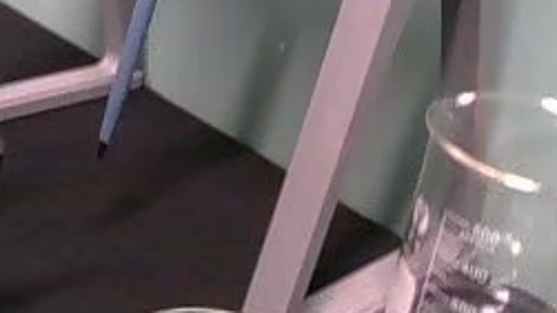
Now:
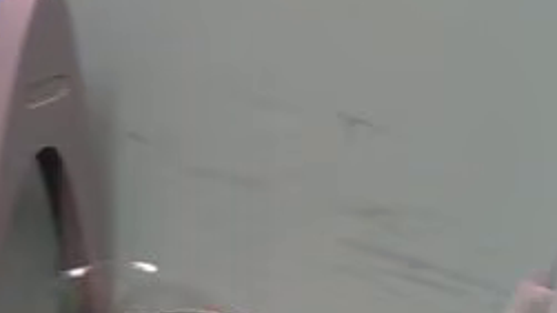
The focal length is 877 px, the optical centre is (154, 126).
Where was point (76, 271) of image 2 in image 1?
[465, 98]
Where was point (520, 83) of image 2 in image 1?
out of view
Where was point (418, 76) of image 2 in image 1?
out of view
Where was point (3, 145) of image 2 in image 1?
out of view
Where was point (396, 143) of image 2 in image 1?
out of view
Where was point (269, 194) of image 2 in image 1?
out of view
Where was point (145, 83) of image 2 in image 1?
out of view
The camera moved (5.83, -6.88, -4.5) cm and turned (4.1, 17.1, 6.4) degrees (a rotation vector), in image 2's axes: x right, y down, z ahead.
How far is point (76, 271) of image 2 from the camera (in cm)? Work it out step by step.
Same point in image 1: (465, 98)
Lens distortion: small
With the camera's turn undone = (465, 98) rotated by (-4.1, -17.1, -6.4) degrees = (190, 143)
Parallax in y = 143 - 271 = -128 px
Pixels from centre = 143 - 126 = 17 px
Depth = (focal length * move down - pixels from centre * move ahead) / parallax = (877 * (-6.88) - 17 * (-4.5)) / (-128) = (-6033.76 - (-76.5)) / (-128) = -5957.26 / (-128) = 46.5 cm
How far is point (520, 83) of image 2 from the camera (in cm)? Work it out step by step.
Same point in image 1: out of view, so can't triangulate
Depth: about 36.2 cm
